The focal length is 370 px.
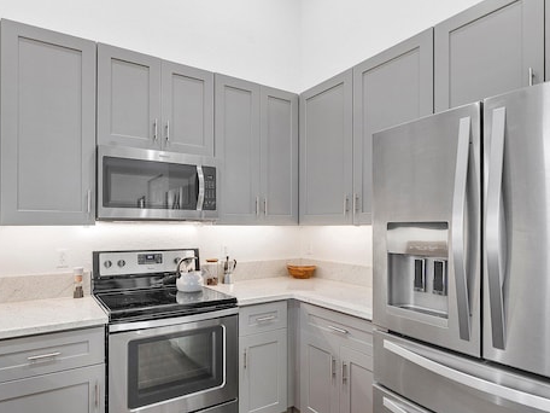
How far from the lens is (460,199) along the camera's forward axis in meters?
1.43

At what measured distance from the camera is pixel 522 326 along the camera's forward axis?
1.29 metres

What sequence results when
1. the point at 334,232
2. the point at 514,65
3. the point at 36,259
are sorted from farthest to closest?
the point at 334,232 > the point at 36,259 > the point at 514,65

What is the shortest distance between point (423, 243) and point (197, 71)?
5.95 feet

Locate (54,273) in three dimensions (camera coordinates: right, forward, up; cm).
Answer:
(-139, 217, -42)

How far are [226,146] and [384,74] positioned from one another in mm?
1120

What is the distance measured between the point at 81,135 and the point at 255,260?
1.69 meters

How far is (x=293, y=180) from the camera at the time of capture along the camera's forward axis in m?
3.01

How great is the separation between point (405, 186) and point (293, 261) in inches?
71.6

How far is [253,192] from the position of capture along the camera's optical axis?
2.79 metres

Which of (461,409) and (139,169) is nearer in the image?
(461,409)

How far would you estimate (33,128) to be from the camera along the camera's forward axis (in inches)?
74.0

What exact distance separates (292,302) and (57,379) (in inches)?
58.1

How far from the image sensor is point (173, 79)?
239cm

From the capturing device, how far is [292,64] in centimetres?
346

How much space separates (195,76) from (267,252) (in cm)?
155

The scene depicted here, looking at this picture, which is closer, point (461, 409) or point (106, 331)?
point (461, 409)

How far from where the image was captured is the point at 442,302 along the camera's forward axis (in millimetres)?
1590

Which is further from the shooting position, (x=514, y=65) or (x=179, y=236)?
(x=179, y=236)

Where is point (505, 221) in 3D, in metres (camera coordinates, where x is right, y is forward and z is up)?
(0.77, 1.34, -0.05)

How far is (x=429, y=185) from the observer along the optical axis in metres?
1.57

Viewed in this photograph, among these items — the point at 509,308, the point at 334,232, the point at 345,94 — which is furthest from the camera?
the point at 334,232

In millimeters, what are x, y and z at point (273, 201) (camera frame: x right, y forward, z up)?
(-25, 2892, 40)
